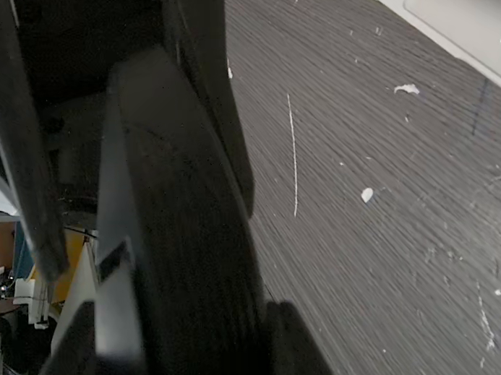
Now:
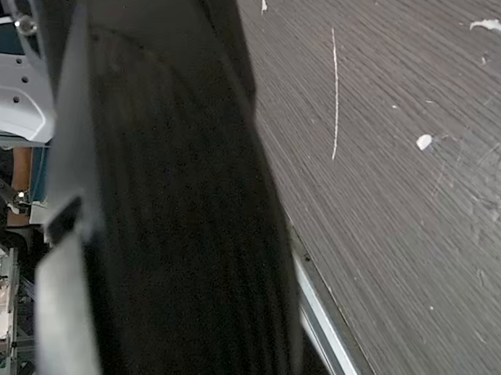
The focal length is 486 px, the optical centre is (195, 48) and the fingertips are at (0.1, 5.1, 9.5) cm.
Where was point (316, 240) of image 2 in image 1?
[285, 295]
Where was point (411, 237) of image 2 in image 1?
[363, 284]
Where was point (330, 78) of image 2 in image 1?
[287, 139]
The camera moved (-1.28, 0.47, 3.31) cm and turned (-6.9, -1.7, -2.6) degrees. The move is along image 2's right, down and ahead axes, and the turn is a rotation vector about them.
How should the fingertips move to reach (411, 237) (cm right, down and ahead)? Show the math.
Match in image 1: (363, 284)
Lens distortion: small
Corrected for the turn = (363, 284) rotated by (6.9, 1.7, 2.6) degrees = (361, 225)
Disparity in x = 361 − 411 = -50 px
Pixels from centre = 361 − 195 = 166 px
Depth = (focal length × move right − pixels from centre × move ahead) ÷ disparity = (486 × (-1.28) − 166 × 3.31) ÷ (-50) = (-622.08 − 549.46) ÷ (-50) = -1171.54 ÷ (-50) = 23.4 cm
Right of the camera ≈ 10.5 cm
Down from the camera ≈ 8.5 cm
From the fingertips = (right, down, depth) − fingertips = (10.5, 8.5, 23.4) − (0.1, 5.1, 9.5) = (10.4, 3.4, 13.9) cm
Would closing now pinch that exact spot? no
